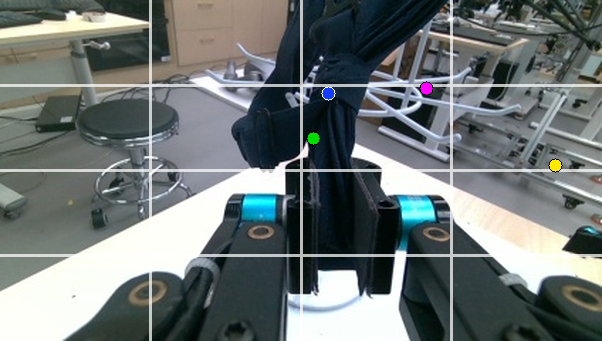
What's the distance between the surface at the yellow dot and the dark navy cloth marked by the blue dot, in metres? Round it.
2.6m.
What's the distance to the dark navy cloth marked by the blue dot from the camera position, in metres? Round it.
0.1m.
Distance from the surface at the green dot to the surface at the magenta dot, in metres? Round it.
2.3m.
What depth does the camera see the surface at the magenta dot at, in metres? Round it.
2.2m.
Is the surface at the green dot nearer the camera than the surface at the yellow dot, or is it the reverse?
The surface at the green dot.
